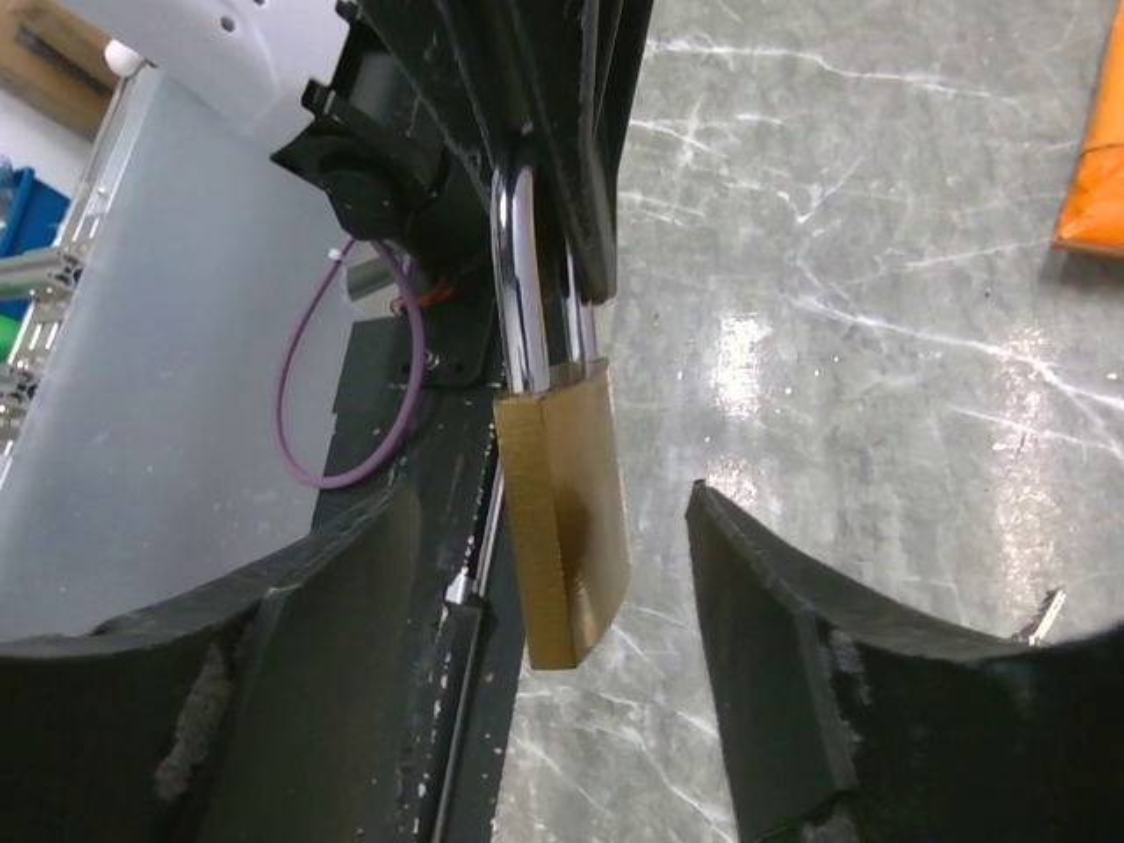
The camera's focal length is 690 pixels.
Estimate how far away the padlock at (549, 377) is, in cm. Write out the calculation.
Real span ≈ 9.4 cm
Edge pixels: (524, 153), (581, 661)
Span in the image = sqrt((581 - 524)^2 + (661 - 153)^2) = 511 px
Distance = focal length * real span / span in the image = 690 * 9.4 / 511 = 12.7 cm
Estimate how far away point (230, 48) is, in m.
0.281
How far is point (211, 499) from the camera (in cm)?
47.1
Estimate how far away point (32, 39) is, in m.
1.823
